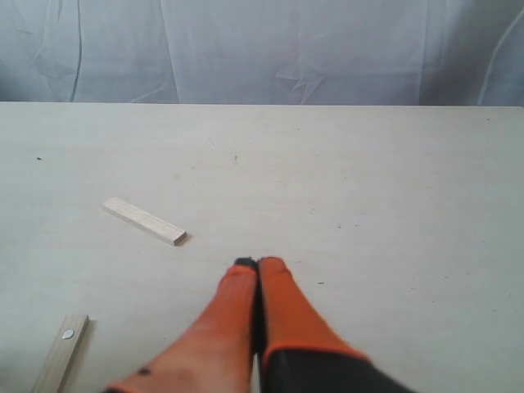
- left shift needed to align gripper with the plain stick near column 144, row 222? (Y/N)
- Y
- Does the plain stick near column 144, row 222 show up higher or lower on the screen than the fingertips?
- higher
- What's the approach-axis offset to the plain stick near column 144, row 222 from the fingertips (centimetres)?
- roughly 27.1 centimetres
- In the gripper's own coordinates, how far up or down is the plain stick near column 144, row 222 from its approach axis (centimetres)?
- down by 11.2 centimetres
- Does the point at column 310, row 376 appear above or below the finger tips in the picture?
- below
